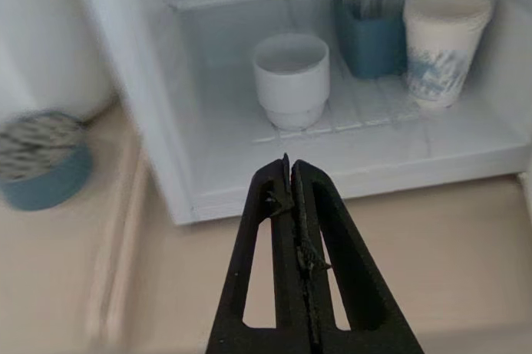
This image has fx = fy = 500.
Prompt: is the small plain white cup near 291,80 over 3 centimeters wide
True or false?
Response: True.

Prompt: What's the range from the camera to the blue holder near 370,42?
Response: I'd estimate 49.4 centimeters.

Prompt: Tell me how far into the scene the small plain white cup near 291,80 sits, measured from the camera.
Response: I'd say 45.0 centimeters.

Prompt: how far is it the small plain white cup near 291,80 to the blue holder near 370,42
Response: 10.6 centimeters or so.

